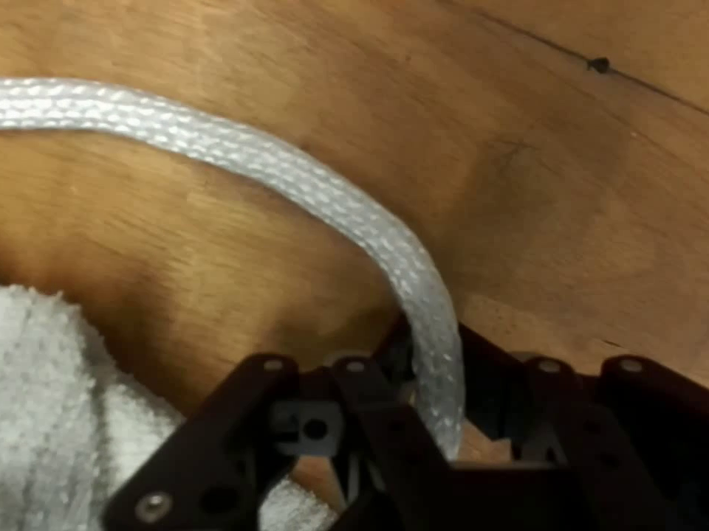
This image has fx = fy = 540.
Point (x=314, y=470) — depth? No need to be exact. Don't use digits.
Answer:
twelve centimetres
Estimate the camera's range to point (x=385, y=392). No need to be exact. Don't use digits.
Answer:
eleven centimetres
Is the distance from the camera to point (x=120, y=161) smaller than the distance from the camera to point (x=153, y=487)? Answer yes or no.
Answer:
no
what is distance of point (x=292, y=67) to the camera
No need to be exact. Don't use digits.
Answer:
fifteen centimetres
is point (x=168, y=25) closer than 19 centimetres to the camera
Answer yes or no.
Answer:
yes
